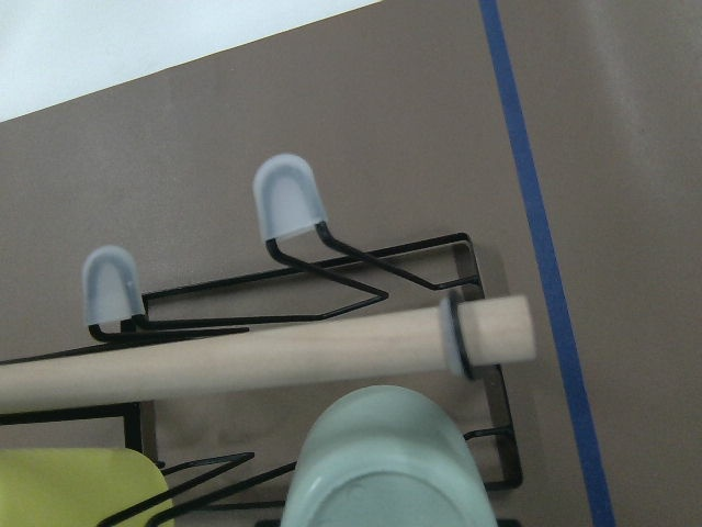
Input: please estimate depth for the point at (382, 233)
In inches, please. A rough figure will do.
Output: approximately 12 in
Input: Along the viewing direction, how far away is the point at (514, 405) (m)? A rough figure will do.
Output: approximately 0.27 m
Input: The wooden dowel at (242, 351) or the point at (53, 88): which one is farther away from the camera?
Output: the point at (53, 88)
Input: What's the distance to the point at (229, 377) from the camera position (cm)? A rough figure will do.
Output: approximately 12 cm
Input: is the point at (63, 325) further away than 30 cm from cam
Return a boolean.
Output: true
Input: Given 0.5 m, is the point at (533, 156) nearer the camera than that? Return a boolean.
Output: true
